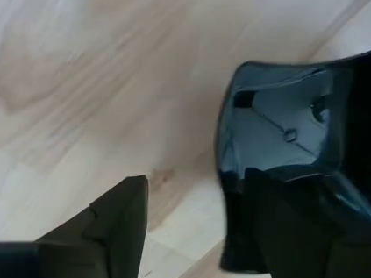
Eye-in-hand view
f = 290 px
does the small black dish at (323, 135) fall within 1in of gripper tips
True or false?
False
